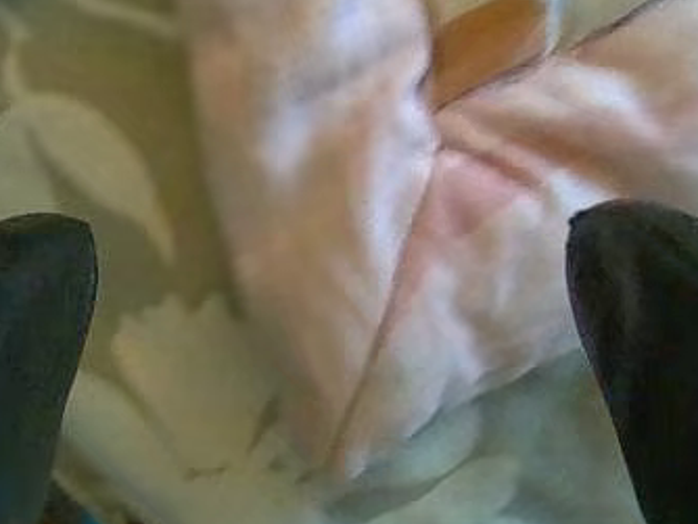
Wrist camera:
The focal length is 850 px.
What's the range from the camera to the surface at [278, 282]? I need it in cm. 13.1 cm
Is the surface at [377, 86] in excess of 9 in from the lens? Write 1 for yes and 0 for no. 0
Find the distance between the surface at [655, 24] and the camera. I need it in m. 0.137 m
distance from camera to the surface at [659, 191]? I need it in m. 0.139 m
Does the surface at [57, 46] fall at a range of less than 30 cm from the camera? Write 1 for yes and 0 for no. 1
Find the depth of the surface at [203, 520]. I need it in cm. 16.7 cm
